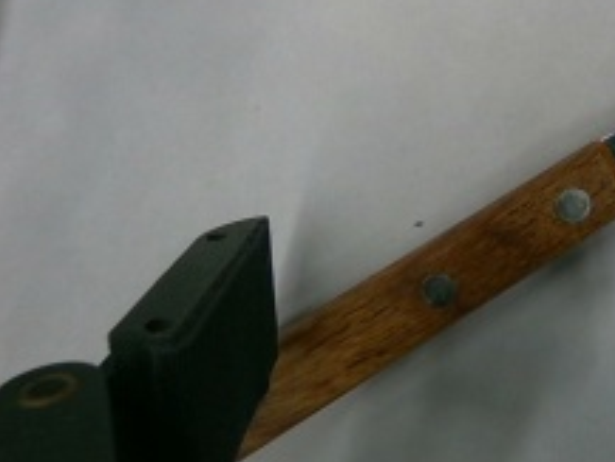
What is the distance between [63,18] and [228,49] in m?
0.031

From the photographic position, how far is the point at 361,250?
0.379ft

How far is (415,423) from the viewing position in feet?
0.380

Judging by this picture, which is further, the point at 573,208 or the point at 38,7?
the point at 38,7

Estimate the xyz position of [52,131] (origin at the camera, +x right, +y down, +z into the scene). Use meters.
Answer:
(-0.047, -0.019, 0.124)

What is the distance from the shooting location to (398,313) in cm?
10.5

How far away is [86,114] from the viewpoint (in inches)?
4.83

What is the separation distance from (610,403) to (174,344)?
0.085m

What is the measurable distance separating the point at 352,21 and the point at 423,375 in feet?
0.222

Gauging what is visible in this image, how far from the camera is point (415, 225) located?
0.113m

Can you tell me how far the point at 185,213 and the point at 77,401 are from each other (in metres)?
0.060

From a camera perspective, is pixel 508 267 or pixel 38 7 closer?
pixel 508 267

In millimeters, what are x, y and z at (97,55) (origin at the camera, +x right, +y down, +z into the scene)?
(-38, -33, 121)

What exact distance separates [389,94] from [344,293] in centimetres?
3.7

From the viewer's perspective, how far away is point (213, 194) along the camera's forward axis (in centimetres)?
11.9

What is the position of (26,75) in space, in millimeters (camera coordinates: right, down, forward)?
(-52, -29, 124)

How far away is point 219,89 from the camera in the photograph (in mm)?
118

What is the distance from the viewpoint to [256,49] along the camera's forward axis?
0.116m

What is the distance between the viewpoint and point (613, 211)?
0.097m

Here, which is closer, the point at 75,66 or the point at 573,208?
the point at 573,208

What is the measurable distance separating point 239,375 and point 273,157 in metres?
0.049
